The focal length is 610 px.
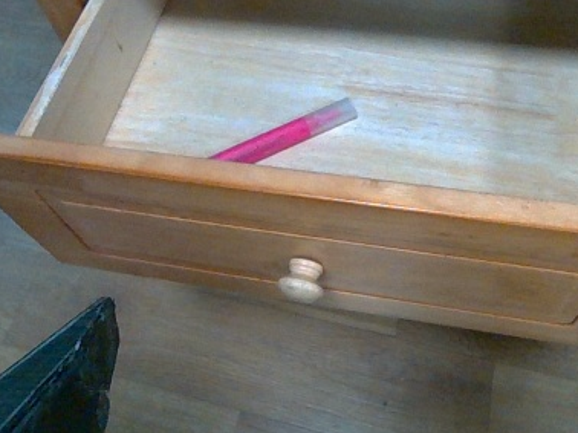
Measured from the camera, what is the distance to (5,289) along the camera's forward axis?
2.414 ft

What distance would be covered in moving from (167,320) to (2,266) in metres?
0.23

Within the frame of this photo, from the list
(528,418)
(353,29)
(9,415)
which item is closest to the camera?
(9,415)

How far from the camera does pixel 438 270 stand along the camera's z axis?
0.30m

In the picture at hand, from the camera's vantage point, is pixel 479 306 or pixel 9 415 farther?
pixel 479 306

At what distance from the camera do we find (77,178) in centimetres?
30.4

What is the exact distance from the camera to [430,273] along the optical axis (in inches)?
12.20

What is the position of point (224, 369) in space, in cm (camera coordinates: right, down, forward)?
(-6.8, 16.0, 65.3)

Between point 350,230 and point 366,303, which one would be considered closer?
point 350,230

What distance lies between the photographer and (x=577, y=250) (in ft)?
0.85

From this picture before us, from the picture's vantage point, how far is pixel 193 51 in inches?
18.12

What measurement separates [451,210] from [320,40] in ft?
0.80

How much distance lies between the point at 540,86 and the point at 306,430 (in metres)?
0.40

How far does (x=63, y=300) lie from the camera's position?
2.352 feet

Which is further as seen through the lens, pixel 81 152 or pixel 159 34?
pixel 159 34

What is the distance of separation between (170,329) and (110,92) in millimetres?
331

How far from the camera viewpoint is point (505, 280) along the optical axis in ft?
0.98

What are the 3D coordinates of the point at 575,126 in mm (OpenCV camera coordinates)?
(189, -59, 392)

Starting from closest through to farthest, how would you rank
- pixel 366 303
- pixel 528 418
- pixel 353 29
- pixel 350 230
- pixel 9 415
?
pixel 9 415, pixel 350 230, pixel 366 303, pixel 353 29, pixel 528 418

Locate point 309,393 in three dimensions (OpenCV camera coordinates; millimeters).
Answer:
(21, 180, 630)

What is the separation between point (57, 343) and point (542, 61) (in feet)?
1.36

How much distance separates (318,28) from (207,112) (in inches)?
4.37

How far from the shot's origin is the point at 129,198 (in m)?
0.31
